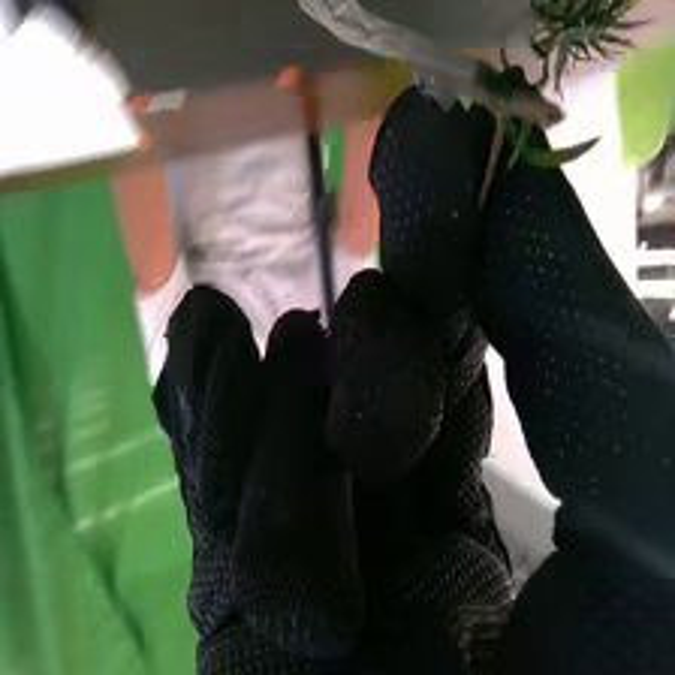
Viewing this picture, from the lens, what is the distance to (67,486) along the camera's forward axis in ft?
3.94

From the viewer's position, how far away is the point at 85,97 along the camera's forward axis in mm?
228

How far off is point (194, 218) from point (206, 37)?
539 mm

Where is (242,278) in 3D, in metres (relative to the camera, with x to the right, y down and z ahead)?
(-0.208, -0.068, 0.723)

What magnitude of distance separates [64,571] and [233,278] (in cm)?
105.9

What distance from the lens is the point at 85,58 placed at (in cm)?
19.6

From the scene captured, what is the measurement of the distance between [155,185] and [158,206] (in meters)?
0.02

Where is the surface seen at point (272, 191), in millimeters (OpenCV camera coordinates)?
(-145, -172, 723)

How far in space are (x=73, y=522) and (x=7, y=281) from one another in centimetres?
50.8

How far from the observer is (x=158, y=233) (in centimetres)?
61.8

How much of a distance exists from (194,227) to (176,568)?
3.185 feet

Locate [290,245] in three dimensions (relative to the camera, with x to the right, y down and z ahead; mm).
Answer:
(-111, -112, 754)

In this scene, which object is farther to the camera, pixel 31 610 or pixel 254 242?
pixel 31 610

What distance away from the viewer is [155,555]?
4.325 feet

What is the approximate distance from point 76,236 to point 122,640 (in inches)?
33.80

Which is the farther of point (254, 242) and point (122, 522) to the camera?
point (122, 522)

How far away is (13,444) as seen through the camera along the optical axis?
3.702ft

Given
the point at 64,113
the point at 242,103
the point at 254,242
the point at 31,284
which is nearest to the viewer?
the point at 64,113

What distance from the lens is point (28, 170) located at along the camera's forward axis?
0.29 m

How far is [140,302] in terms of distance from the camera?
0.63 meters

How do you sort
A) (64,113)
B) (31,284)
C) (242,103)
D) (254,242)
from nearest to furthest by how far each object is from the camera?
1. (64,113)
2. (242,103)
3. (254,242)
4. (31,284)

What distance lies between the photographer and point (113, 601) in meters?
1.28
